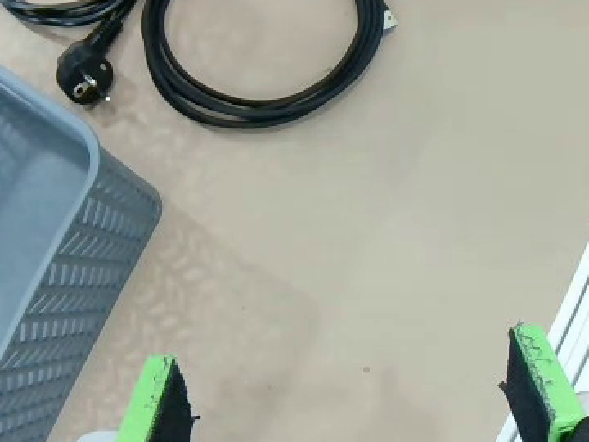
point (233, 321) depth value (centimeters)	37.5
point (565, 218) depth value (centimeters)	36.2
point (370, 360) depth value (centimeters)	36.4
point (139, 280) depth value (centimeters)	38.4
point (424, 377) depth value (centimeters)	36.0
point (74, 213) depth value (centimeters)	26.2
